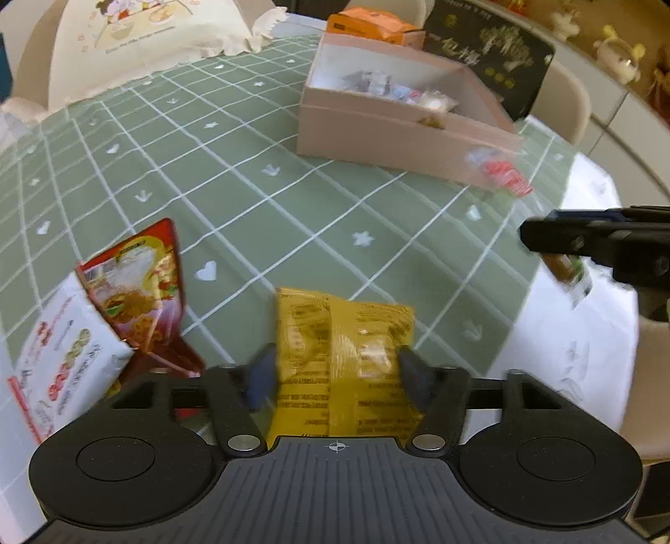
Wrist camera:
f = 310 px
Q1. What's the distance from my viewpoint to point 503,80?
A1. 0.368 m.

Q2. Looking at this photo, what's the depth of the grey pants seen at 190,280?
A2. I can't see the grey pants here.

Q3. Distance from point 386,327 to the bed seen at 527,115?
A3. I can't see the bed here.

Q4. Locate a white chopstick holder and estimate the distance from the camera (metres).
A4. I can't answer that: there isn't a white chopstick holder in the photo.

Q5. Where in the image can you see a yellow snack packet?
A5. 348,356

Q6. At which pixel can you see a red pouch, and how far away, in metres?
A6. 143,289, 0.156 m

